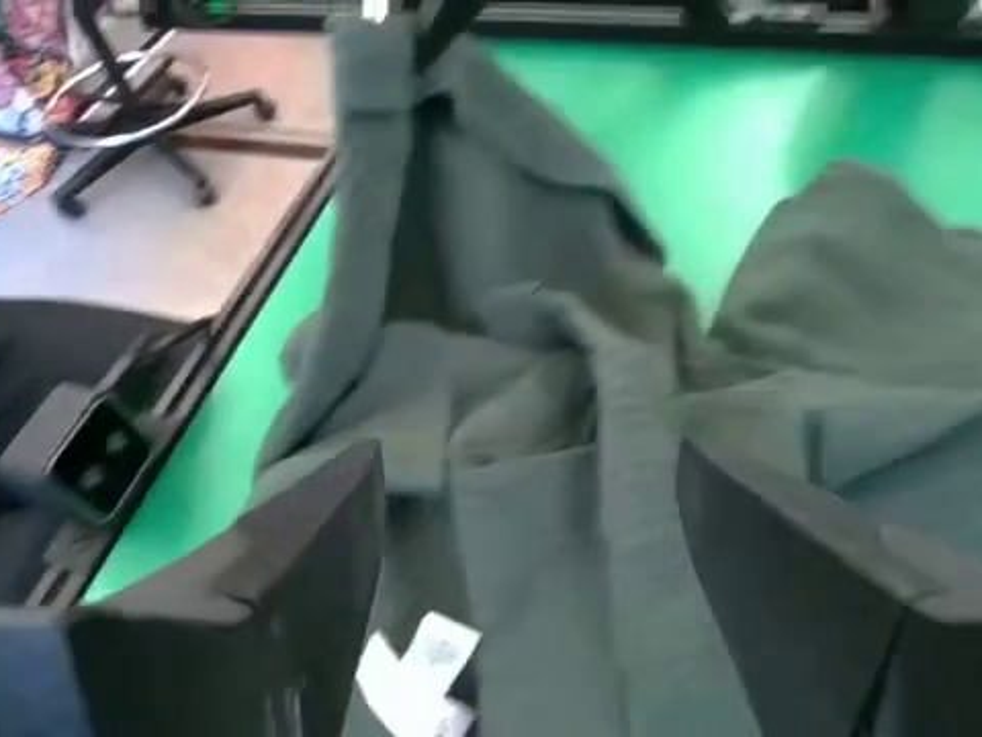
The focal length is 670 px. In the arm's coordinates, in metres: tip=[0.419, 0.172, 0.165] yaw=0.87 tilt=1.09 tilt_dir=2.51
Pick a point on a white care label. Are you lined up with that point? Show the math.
White care label: pixel (406, 682)
Where the gripper would land if it went straight down: (554, 734)
Error right in the image ≈ -0.053 m
Error up in the image ≈ 0.016 m
Image right, in the arm's axes = (cos(yaw), sin(yaw)) = (cos(0.87), sin(0.87)) = (0.645, 0.764)
Image up, in the arm's axes = (-sin(yaw), cos(yaw)) = (-0.764, 0.645)
Move = error right × image right + error up × image up = -0.053 × (0.645, 0.764) + 0.016 × (-0.764, 0.645) = (-0.046, -0.030) m
Target = tip + move = (0.419, 0.172) + (-0.046, -0.030) = (0.373, 0.142) m
Distance to move = √((-0.046)² + (-0.030)²) = 0.055 m
Lined up (within 0.02 m)? 0.055 ≥ 0.02, so no
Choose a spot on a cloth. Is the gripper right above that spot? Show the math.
Cloth: pixel (504, 349)
Where the gripper would land if it went straight down: (554, 734)
Error right in the image ≈ -0.010 m
Error up in the image ≈ 0.138 m
Image right, in the arm's axes = (cos(yaw), sin(yaw)) = (cos(0.87), sin(0.87)) = (0.645, 0.764)
Image up, in the arm's axes = (-sin(yaw), cos(yaw)) = (-0.764, 0.645)
Move = error right × image right + error up × image up = -0.010 × (0.645, 0.764) + 0.138 × (-0.764, 0.645) = (-0.112, 0.081) m
Target = tip + move = (0.419, 0.172) + (-0.112, 0.081) = (0.307, 0.253) m
Distance to move = √((-0.112)² + 0.081²) = 0.138 m
Lined up (within 0.02 m)? 0.138 ≥ 0.02, so no
